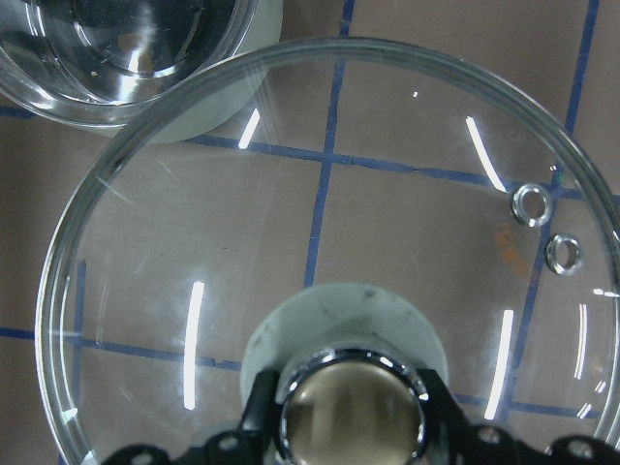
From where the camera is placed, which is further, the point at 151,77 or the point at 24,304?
the point at 24,304

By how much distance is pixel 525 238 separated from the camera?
1.459 feet

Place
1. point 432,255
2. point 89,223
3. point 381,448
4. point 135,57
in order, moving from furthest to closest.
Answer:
point 432,255
point 135,57
point 89,223
point 381,448

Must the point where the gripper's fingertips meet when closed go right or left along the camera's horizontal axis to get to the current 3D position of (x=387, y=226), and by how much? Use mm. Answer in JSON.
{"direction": "right", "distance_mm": 66}

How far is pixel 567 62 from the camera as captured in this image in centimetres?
44.1

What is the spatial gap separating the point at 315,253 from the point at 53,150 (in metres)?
0.292

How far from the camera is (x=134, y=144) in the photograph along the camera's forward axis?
7.02 inches

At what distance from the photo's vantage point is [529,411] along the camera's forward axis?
0.483 m

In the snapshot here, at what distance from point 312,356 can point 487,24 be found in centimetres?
42.6

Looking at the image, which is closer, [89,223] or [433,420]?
[433,420]

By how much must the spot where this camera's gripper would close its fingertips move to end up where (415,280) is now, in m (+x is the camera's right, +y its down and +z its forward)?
(0.096, -0.008, 0.311)

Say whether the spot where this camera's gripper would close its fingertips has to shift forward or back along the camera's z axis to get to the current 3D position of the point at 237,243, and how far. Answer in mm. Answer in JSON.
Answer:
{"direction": "forward", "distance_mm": 265}

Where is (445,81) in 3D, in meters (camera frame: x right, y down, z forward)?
(0.053, -0.060, 0.180)

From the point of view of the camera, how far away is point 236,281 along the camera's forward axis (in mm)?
432

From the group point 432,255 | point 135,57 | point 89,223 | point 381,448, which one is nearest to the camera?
point 381,448

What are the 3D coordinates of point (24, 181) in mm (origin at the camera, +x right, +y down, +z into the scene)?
(-302, -54, 472)

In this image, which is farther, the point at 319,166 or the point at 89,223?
the point at 319,166

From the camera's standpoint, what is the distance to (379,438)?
0.398 feet

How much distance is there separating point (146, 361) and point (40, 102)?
0.251 meters

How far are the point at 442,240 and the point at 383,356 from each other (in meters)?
0.354

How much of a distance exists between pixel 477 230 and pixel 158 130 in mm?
359

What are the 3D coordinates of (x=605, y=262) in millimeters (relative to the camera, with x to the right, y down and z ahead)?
(125, 13, 191)

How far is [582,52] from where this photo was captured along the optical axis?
44.0 centimetres

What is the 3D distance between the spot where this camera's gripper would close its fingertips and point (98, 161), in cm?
13.0

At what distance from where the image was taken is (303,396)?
0.123 meters

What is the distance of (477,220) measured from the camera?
453 millimetres

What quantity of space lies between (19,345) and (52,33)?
0.332m
